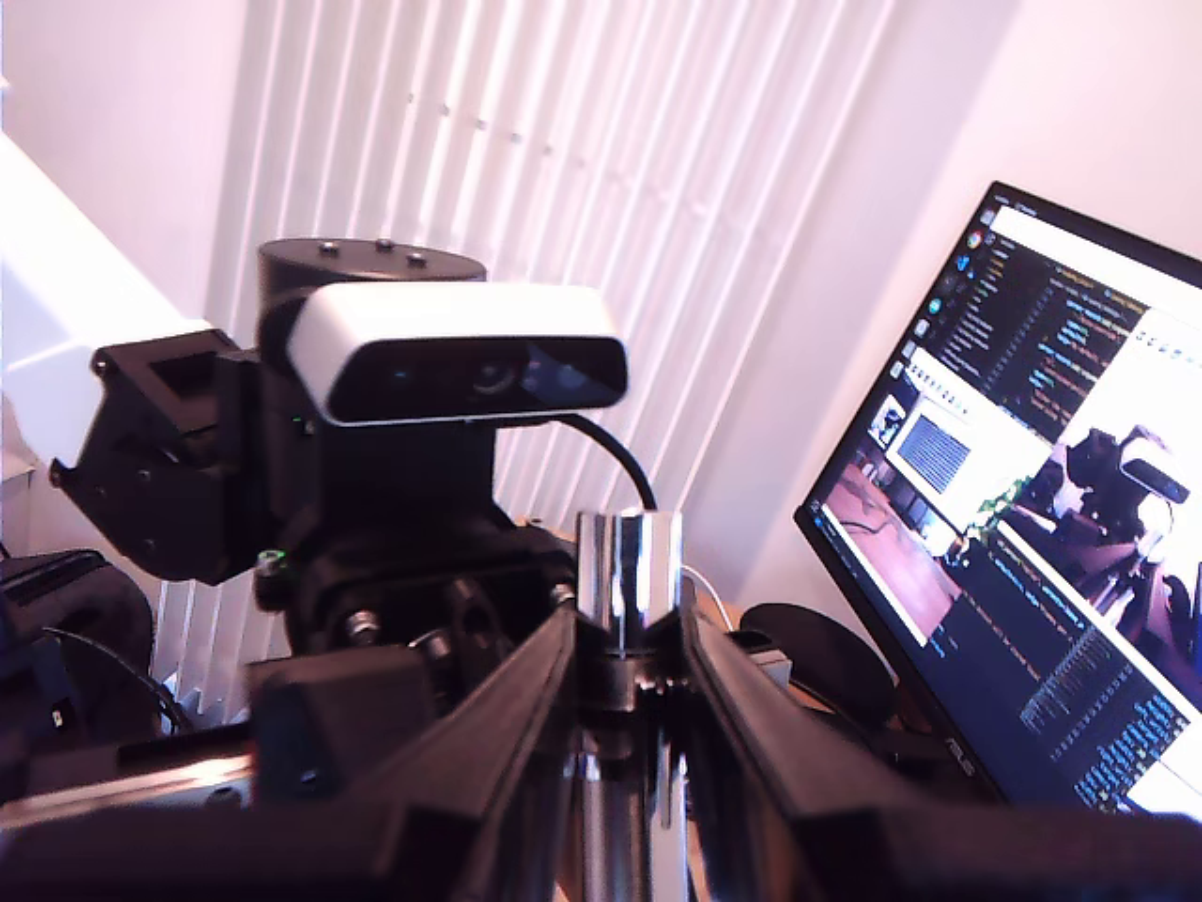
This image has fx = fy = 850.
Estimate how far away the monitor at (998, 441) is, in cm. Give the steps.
Actual size: about 48.2 cm
Endpoints: (998, 183), (998, 792)
Apparent size = 792 - 183 = 609 px
Depth = focal length * actual size / apparent size = 850 * 48.2 / 609 = 67.3 cm
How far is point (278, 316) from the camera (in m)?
0.201
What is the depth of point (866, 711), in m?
0.829
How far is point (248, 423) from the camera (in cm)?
25.1
